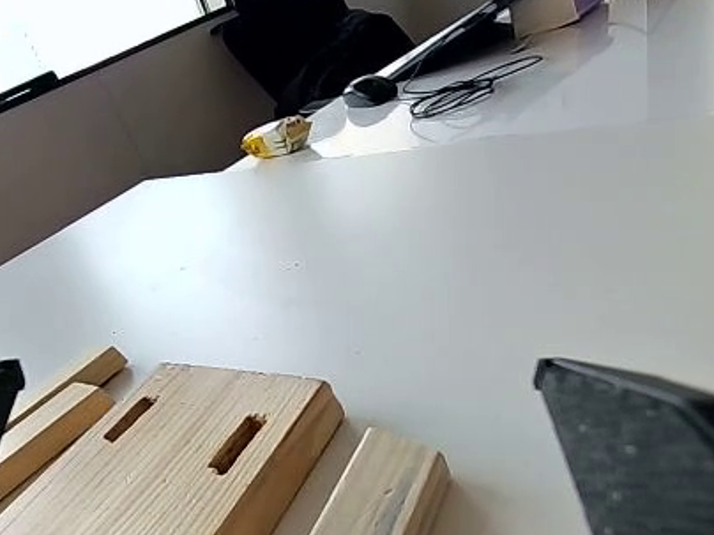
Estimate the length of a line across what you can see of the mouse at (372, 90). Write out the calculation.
Real size ~ 8.6 cm
Edge pixels: (345, 90), (398, 90)
Size in the image = 398 - 345 = 53 px
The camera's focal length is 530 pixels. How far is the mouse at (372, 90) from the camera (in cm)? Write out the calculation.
Distance from the camera = focal length * real size / size in the image = 530 * 8.6 / 53 = 86.0 cm
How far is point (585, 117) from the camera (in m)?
0.490
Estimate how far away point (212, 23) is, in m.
1.717
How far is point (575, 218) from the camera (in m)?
0.357
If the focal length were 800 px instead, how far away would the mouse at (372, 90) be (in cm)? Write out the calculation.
Distance from the camera = focal length * real size / size in the image = 800 * 8.6 / 53 = 129.8 cm
